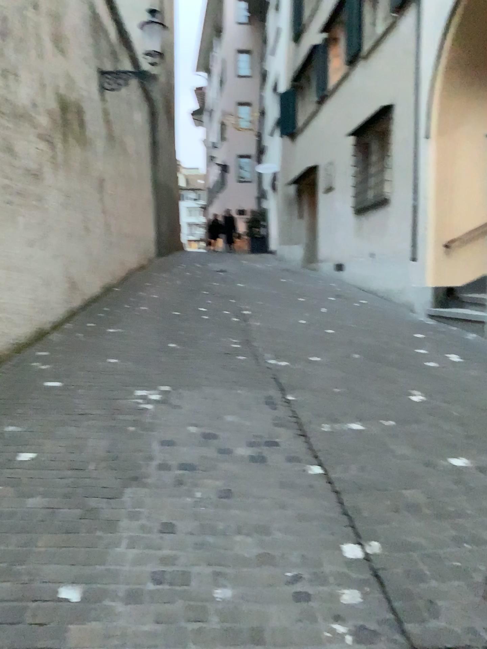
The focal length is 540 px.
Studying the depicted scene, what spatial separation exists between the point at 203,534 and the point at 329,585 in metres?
0.61

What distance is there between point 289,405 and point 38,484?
199 cm

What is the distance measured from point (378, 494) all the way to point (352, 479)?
0.66 feet

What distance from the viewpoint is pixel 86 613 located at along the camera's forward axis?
1911mm

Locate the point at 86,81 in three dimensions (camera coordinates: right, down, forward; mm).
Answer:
(-622, -942, 2148)

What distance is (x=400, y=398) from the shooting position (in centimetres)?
432

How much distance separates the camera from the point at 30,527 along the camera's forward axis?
7.94 ft

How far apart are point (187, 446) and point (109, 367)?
1.72 metres

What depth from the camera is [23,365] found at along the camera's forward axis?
4.85 metres

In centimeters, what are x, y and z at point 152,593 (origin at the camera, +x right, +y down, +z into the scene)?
(-34, 104, 204)

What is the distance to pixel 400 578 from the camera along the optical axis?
2209 mm

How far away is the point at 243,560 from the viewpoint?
2.28 m

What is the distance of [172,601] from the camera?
201 centimetres

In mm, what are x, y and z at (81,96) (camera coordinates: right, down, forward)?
(-644, -883, 2152)

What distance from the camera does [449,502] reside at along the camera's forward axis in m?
2.78

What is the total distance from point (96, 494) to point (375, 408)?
2.25m

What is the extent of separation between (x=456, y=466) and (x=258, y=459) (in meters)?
1.16

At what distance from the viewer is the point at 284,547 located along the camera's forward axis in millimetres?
2383
